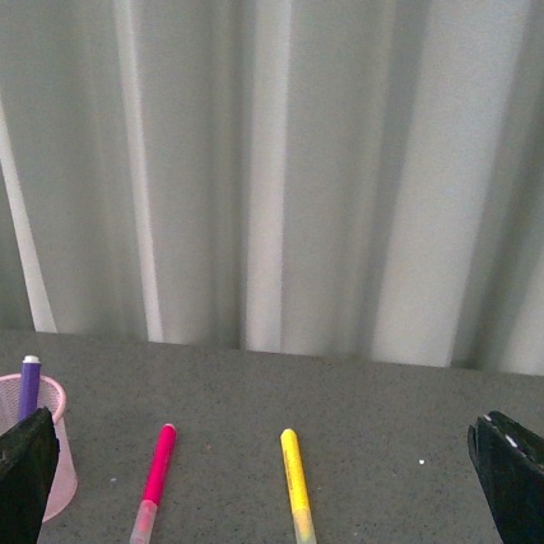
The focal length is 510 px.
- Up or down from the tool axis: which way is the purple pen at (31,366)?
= down
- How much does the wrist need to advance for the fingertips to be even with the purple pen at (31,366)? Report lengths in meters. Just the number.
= 0.274
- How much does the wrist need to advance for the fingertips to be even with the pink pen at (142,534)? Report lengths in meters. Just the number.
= 0.192
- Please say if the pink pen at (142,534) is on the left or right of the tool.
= left
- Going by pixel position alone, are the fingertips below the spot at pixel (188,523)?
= no
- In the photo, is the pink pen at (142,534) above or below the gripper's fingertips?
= below
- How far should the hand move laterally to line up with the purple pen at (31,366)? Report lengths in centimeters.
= left: 16.5
